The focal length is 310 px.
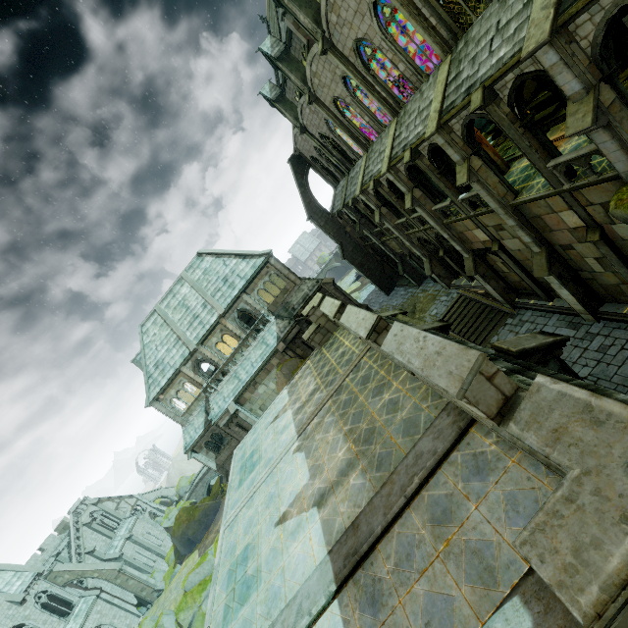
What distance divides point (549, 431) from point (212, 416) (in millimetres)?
28894

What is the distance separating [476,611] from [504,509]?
4.20 ft

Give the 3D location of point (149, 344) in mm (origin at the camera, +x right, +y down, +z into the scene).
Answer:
(-16832, 3165, 32156)

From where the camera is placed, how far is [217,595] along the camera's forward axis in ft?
28.9

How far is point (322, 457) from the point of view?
902 centimetres

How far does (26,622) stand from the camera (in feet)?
101

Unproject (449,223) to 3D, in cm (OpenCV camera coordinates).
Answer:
(920, -614, 2125)

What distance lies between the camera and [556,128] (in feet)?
57.7

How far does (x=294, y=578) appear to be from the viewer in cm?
676

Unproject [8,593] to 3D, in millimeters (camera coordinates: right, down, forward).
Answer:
(-30739, 28075, 31578)

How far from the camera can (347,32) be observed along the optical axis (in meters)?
18.1

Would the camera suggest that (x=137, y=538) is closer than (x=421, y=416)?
No

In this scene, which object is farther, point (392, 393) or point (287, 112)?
point (287, 112)

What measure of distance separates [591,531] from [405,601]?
391 centimetres

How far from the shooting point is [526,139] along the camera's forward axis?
1255 cm

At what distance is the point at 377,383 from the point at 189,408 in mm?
26960

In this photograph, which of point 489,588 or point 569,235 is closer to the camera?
point 489,588

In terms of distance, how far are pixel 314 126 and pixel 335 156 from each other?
11.5ft

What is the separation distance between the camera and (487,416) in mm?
4113

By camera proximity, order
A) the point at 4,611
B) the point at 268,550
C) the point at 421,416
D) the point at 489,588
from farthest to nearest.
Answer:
the point at 4,611, the point at 268,550, the point at 421,416, the point at 489,588

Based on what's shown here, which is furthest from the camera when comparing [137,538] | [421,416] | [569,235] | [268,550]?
[137,538]

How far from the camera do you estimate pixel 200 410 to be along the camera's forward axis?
3078 cm

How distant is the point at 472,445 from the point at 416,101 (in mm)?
19115
